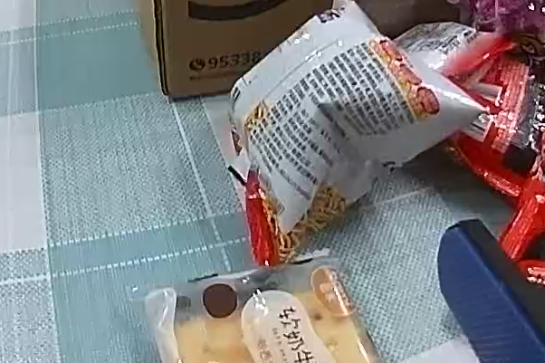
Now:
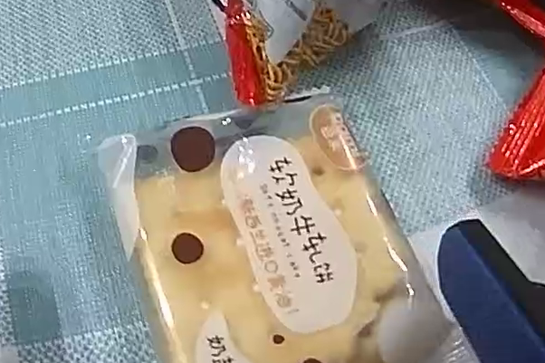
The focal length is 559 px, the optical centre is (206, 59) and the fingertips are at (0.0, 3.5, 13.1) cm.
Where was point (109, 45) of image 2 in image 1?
[149, 212]
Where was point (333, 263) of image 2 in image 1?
out of view
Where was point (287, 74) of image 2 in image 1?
[295, 240]
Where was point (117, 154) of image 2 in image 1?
[160, 303]
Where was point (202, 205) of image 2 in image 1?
[226, 342]
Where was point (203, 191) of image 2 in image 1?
[227, 332]
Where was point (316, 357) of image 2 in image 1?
out of view
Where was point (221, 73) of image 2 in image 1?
[241, 238]
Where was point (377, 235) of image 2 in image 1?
out of view
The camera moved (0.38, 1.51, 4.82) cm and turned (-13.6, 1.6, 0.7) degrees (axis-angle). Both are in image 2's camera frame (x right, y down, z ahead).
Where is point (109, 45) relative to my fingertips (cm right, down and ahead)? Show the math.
Match in image 1: (149, 212)
Lens distortion: too large to triangulate
Estimated depth ≈ 20.6 cm
Right of the camera = (x - centre x) * depth / focal length = (109 - 206) * 20.6 / 559 = -3.6 cm
Down from the camera = (y - centre y) * depth / focal length = (45 - 59) * 20.6 / 559 = -0.5 cm
From the fingertips = (right, down, depth) - fingertips = (-3.6, -0.5, 20.6) - (0.0, 3.5, 13.1) = (-3.6, -4.0, 7.5) cm
Between the fingers? no
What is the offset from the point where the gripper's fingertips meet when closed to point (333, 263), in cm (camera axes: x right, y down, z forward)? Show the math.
Match in image 1: out of view, so can't triangulate
Estimated depth ≈ 13.1 cm
Right of the camera ≈ 3.2 cm
Down from the camera ≈ 5.1 cm
From the fingertips = (right, down, depth) - fingertips = (3.2, 5.1, 13.1) - (0.0, 3.5, 13.1) = (3.2, 1.6, 0.0) cm
Between the fingers? maybe
